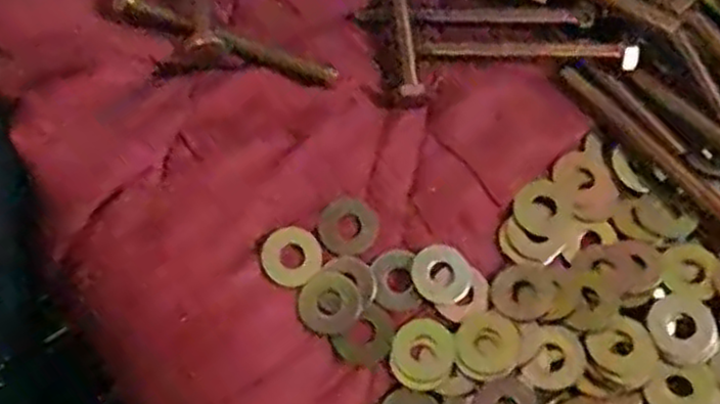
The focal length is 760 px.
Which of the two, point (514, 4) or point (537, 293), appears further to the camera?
point (514, 4)

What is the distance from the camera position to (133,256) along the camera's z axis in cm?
30.8

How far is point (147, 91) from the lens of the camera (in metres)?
0.323

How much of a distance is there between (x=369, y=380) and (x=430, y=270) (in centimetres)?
5.0

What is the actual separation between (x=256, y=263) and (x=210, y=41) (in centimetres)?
9.7

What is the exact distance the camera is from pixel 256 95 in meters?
0.318

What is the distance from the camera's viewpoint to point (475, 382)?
0.297m

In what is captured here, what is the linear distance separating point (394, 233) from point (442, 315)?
0.038 meters

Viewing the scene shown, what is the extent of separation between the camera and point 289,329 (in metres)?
0.303

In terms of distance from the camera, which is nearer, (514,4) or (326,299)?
(326,299)

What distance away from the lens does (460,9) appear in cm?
33.5

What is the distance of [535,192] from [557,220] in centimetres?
1.5

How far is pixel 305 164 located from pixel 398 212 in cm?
4.4

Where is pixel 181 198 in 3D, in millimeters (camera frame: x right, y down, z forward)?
(-74, -1, 313)

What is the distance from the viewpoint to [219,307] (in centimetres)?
30.3

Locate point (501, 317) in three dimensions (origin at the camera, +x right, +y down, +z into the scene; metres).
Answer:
(0.056, 0.046, 0.304)

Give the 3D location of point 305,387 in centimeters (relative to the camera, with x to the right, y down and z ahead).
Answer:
(-2.1, 7.2, 29.8)

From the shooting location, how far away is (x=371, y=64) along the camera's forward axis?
0.331 m

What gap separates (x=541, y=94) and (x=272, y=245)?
0.136m

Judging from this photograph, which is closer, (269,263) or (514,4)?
(269,263)

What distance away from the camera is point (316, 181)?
1.030 ft
